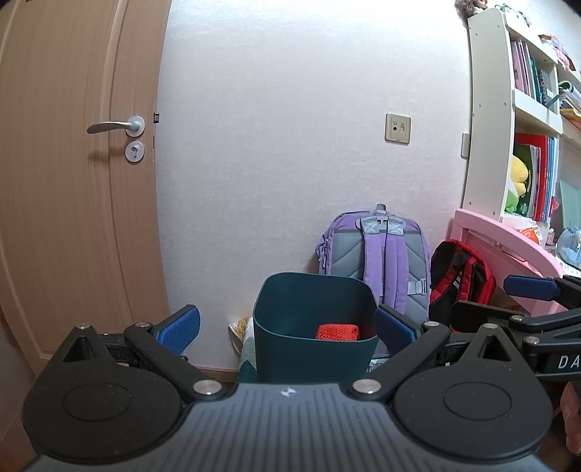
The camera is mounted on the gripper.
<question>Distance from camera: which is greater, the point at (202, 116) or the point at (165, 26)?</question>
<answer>The point at (202, 116).</answer>
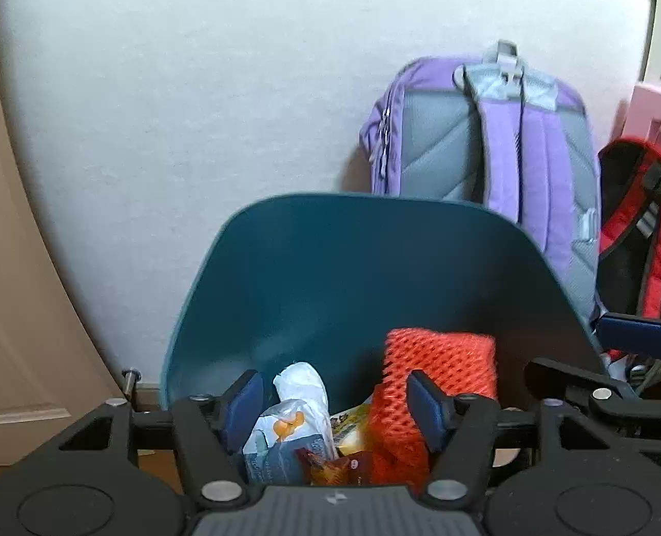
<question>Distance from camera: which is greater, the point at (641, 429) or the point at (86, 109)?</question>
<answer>The point at (86, 109).</answer>
